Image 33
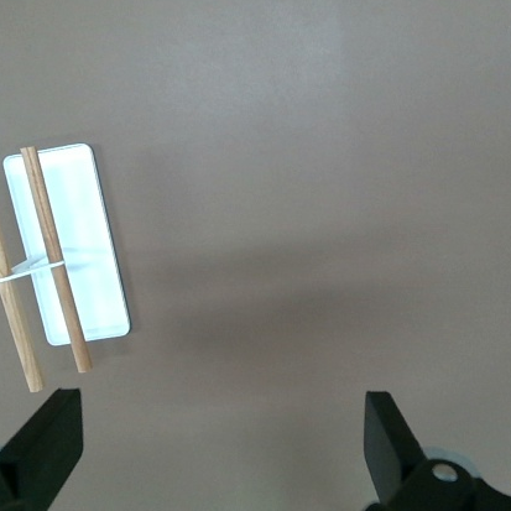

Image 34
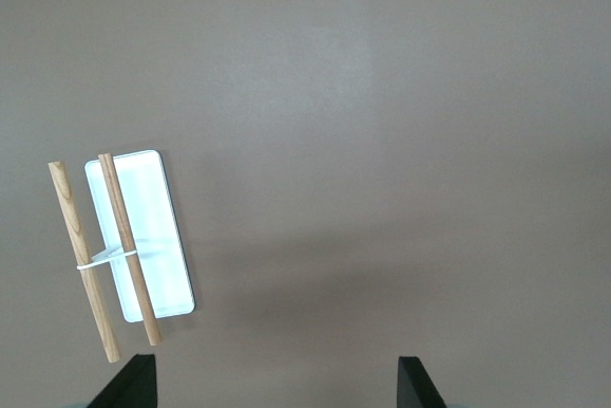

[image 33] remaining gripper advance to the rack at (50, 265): 32.0 centimetres.
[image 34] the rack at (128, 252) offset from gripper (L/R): Left: 20.1 centimetres.
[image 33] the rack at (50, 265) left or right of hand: Left.
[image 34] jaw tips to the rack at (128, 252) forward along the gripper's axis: 32.1 centimetres.
